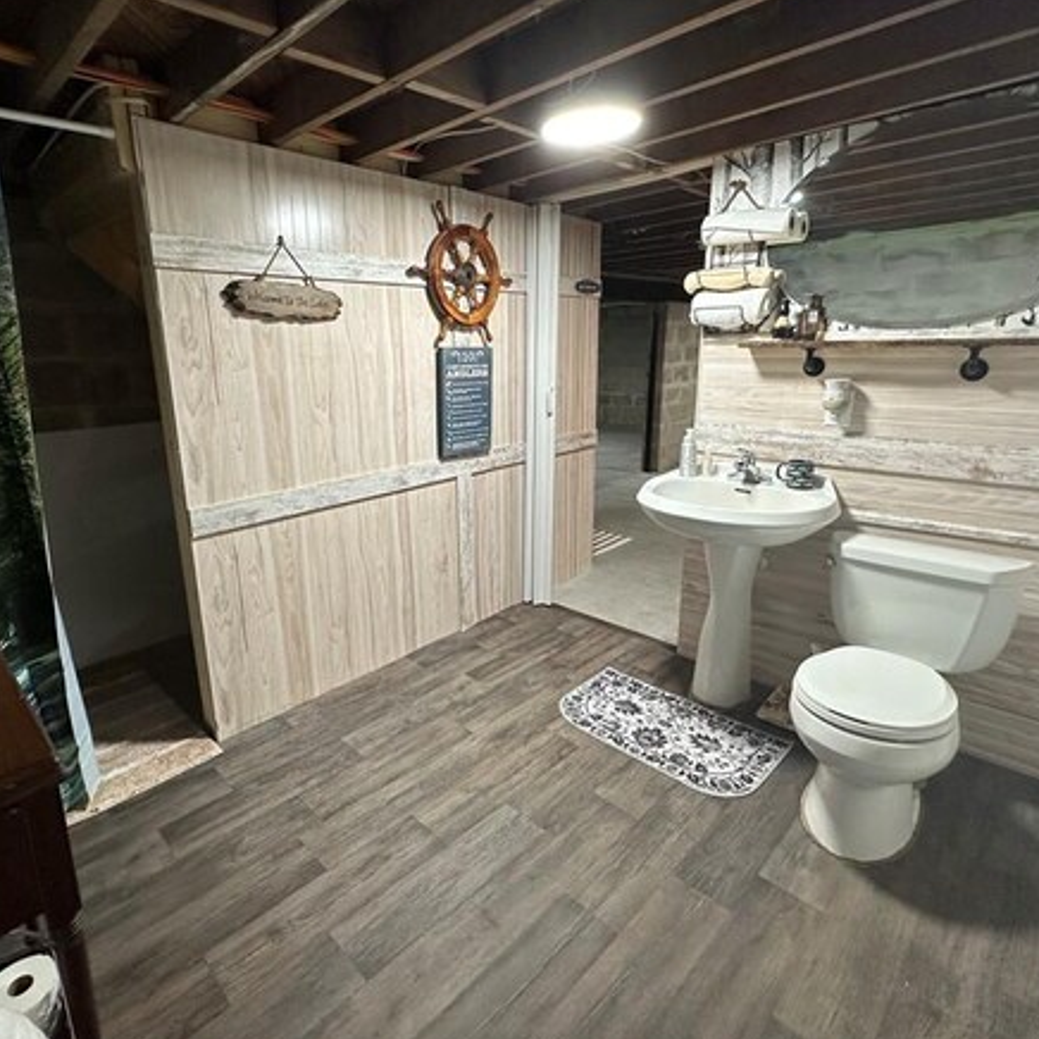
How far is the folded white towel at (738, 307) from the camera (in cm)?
222.2
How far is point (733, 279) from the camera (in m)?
2.22
